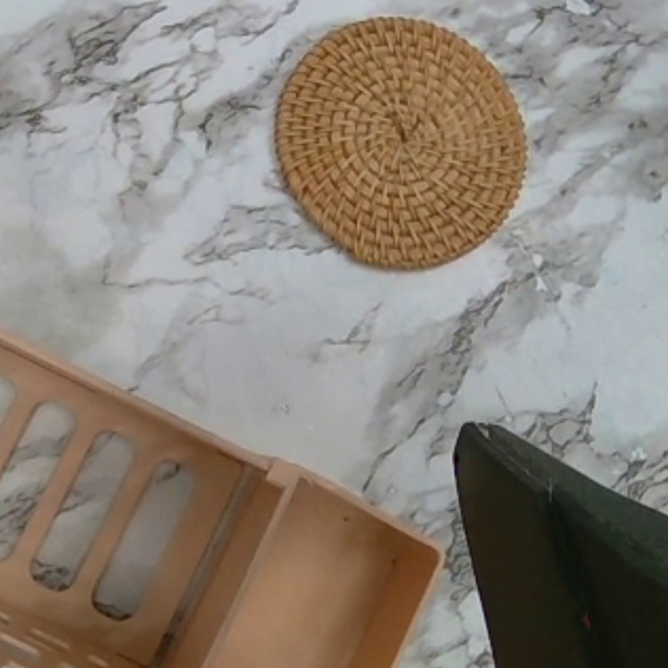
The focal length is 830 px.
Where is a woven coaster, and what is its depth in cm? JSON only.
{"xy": [400, 140], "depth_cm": 31.7}
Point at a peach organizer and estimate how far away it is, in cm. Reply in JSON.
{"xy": [290, 647], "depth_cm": 29.5}
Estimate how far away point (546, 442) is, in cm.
31.5
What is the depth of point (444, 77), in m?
0.323
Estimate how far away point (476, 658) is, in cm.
30.3
